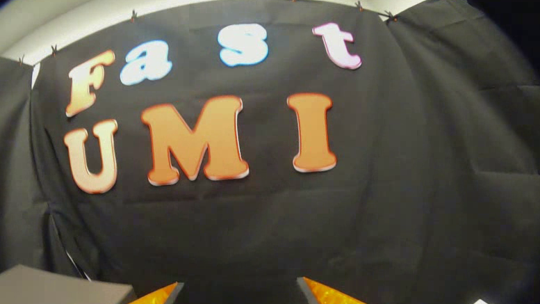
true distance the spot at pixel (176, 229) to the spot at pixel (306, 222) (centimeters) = 51.1
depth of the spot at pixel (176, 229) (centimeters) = 78.9
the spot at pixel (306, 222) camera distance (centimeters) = 81.1
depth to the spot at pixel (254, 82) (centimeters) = 86.8
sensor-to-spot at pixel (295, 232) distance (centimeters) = 80.6
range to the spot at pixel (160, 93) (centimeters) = 83.8
